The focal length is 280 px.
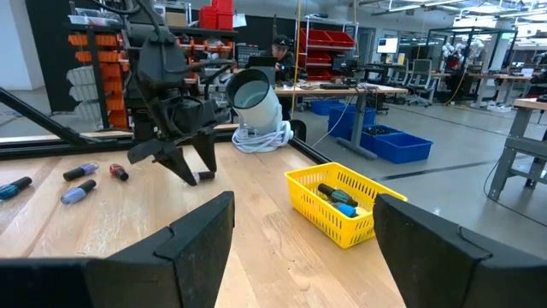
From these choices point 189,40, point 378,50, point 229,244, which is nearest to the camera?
point 229,244

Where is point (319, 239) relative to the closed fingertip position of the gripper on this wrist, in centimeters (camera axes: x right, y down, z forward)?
(5.0, 9.7, 26.7)

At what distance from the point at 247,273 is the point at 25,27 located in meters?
5.689

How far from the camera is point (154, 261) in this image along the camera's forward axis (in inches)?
2.22

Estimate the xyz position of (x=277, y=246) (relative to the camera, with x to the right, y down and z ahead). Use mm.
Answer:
(3, 119, 360)

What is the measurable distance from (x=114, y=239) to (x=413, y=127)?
4409 mm

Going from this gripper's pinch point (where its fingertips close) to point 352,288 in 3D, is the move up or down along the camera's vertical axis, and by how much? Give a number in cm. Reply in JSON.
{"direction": "down", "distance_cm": 12.7}

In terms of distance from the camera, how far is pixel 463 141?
11.806ft

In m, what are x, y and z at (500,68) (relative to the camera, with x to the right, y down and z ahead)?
(4.042, -1.548, 4.922)

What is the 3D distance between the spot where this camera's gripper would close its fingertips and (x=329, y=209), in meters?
0.261

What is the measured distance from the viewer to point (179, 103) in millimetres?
435

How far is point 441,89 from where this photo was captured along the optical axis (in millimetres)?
5271

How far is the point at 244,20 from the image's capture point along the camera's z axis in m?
4.154

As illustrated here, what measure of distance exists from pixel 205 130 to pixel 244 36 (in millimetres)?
4456

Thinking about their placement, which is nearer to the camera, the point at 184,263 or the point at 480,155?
the point at 184,263

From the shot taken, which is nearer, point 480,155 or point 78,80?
point 78,80

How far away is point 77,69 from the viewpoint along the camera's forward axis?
220.7cm

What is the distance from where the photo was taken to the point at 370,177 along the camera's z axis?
97.88 inches

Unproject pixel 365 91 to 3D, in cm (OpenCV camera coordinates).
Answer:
(86.2, -61.1, 263.6)

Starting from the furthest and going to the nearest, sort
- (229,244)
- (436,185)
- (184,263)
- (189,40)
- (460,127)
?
(460,127)
(436,185)
(189,40)
(229,244)
(184,263)

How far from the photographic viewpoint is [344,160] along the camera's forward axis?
2.842 m

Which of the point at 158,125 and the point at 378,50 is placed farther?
the point at 378,50

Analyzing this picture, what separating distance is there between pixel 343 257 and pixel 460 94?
6.163m

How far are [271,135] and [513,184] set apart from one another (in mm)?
2772

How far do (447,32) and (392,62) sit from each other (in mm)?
1139

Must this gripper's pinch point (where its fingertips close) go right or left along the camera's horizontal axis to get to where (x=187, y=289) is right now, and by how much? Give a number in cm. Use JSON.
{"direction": "left", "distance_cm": 3.1}

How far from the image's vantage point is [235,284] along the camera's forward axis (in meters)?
0.299
